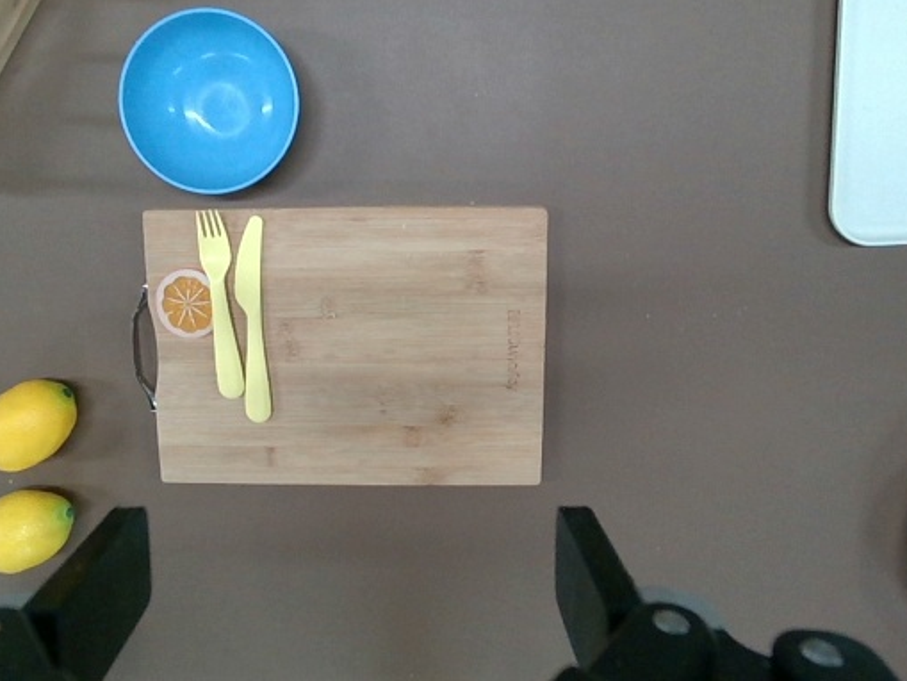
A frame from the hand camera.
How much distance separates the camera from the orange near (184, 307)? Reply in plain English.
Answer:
56.5cm.
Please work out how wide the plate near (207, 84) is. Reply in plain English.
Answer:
Close to 13.2cm.
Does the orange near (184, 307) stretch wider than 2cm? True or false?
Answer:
True.
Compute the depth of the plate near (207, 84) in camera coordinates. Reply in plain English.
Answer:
53.9cm, roughly.
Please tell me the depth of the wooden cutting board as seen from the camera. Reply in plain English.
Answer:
Estimated at 56.3cm.
